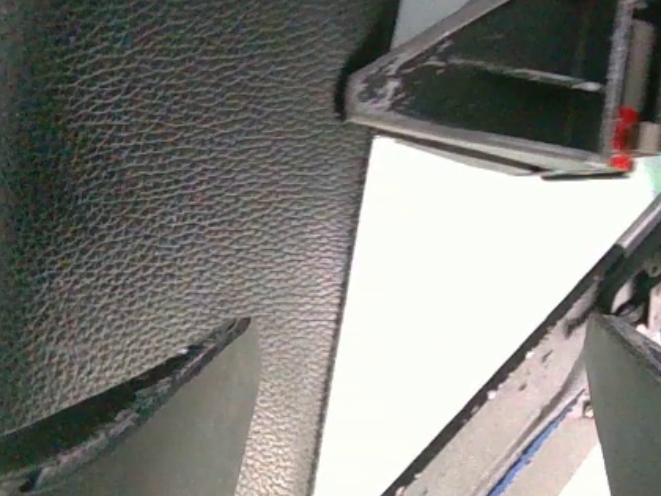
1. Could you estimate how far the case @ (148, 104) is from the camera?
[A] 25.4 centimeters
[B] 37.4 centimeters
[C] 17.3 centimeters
[C]
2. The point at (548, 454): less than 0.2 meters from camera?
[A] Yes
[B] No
[B]
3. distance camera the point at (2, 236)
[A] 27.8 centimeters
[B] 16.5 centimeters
[B]
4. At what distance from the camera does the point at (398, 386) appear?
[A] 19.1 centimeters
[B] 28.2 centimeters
[B]
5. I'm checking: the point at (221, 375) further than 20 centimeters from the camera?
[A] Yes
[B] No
[B]
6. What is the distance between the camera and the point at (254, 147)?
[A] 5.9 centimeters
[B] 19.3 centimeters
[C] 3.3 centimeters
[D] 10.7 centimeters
[B]
